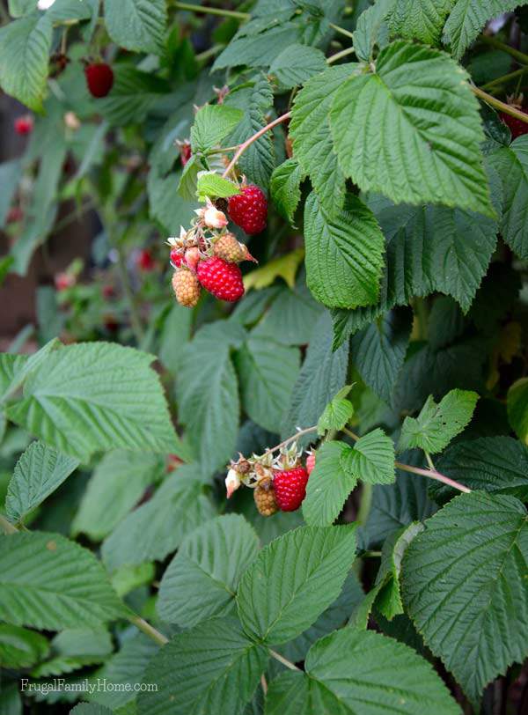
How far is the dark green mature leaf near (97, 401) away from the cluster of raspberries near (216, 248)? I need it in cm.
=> 9.6 cm.
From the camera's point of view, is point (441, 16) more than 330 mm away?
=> Yes.
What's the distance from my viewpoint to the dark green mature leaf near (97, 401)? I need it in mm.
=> 405 mm.
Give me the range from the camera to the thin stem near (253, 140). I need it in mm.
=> 468 mm.
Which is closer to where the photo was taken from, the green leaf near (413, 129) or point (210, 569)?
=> The green leaf near (413, 129).
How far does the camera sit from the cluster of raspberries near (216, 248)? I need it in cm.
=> 46.0 cm.
